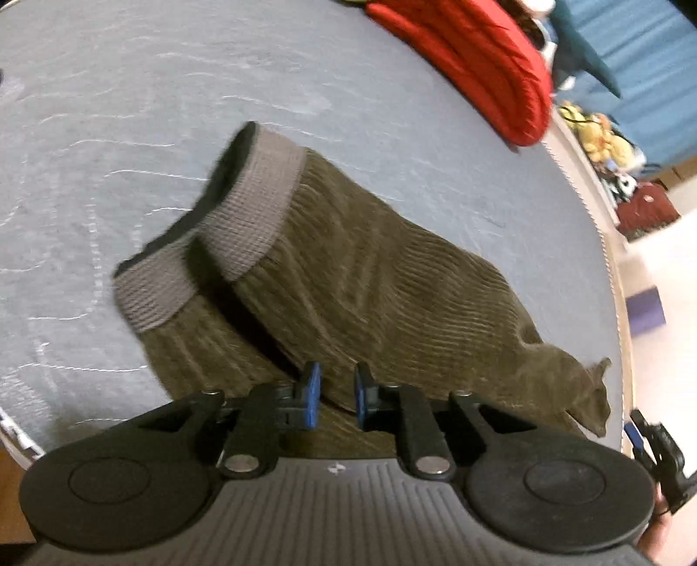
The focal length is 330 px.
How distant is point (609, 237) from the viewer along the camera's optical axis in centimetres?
123.8

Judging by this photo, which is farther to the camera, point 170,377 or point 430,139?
point 430,139

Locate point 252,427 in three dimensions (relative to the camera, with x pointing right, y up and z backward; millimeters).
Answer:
(-23, -36, -79)

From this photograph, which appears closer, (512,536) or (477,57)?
(512,536)

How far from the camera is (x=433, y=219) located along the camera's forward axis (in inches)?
16.28

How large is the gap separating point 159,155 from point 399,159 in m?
0.311

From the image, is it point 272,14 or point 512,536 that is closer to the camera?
point 512,536

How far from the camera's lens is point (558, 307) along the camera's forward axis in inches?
23.20

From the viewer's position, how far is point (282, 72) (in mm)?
346

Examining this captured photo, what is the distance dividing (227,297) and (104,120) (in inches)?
8.01

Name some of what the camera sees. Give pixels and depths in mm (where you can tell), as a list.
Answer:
- bed [108, 87]: 205 mm
- olive corduroy pants [370, 279]

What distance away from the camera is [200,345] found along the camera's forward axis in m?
0.172

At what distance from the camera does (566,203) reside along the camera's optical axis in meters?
0.976

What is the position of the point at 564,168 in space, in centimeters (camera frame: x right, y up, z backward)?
(102.3, 55.8, -116.3)

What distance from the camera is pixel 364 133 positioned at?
394mm

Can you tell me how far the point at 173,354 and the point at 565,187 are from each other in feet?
4.729

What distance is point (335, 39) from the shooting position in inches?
18.31

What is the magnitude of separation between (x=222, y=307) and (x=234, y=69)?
11.63 inches
